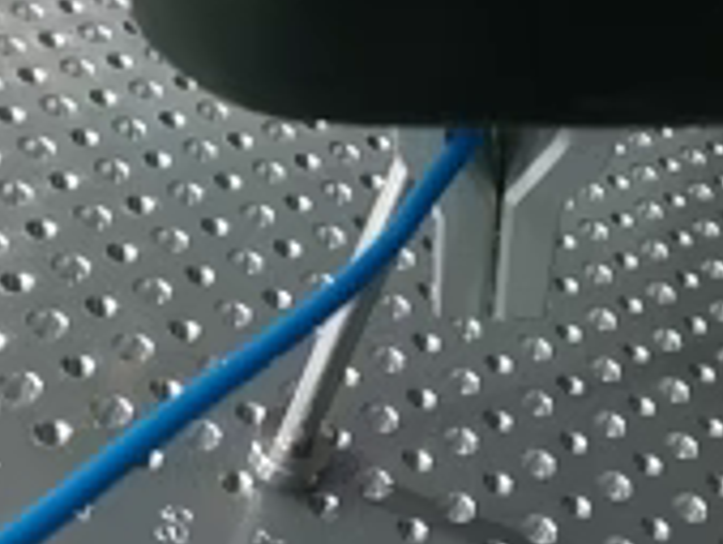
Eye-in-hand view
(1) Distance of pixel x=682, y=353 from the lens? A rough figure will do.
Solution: about 36 cm
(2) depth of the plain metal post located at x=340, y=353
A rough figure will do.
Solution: about 26 cm
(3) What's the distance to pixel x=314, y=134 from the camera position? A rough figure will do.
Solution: about 38 cm
